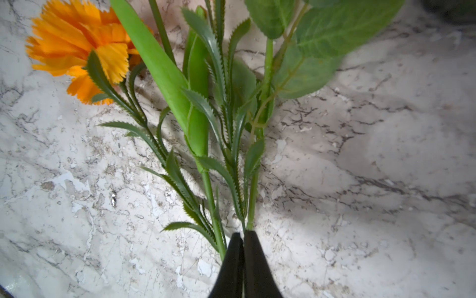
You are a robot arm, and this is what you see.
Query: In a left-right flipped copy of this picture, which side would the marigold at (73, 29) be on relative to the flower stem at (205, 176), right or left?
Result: Right
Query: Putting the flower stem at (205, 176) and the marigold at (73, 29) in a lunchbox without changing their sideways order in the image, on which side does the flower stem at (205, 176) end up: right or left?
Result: Right
